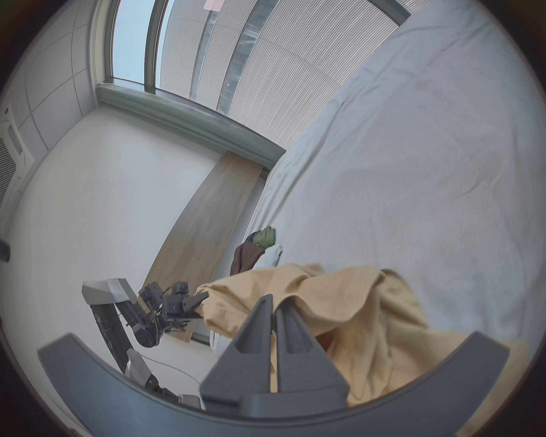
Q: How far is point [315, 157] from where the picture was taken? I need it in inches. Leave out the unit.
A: 19.4
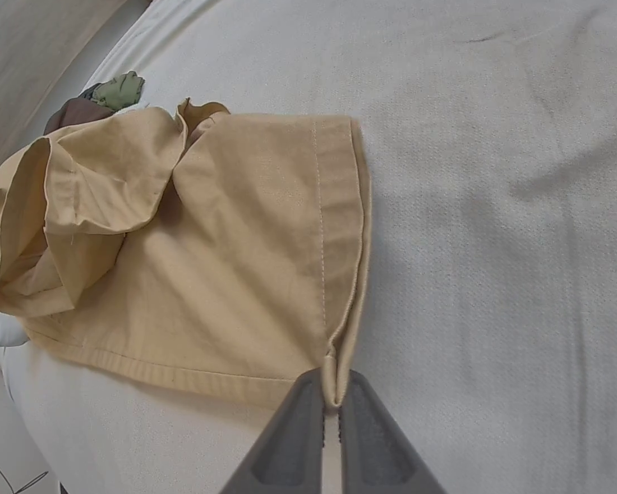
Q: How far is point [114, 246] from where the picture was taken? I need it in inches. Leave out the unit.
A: 8.1
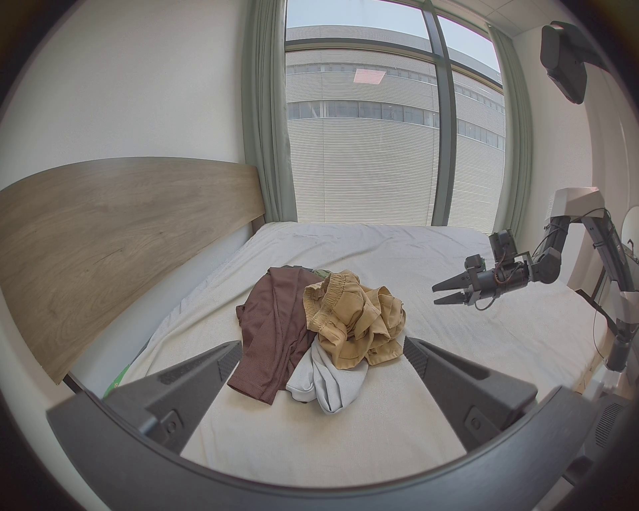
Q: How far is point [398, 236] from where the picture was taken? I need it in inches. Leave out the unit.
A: 41.7
